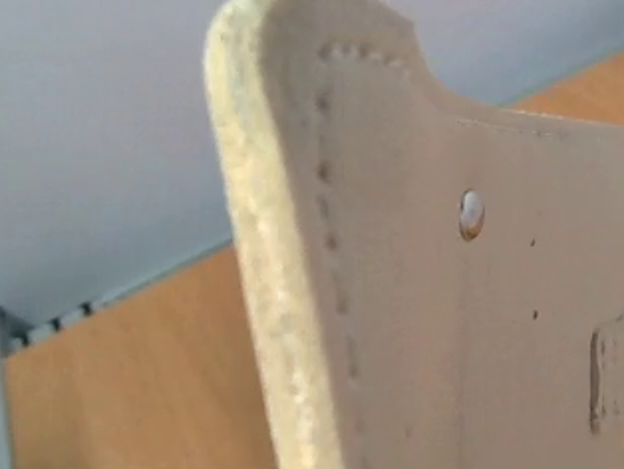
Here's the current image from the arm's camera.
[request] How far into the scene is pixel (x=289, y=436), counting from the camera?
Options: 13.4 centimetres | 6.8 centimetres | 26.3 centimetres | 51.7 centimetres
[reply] 6.8 centimetres
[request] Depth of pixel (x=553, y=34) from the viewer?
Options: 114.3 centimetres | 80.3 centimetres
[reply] 80.3 centimetres
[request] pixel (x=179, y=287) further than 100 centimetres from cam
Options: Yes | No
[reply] No
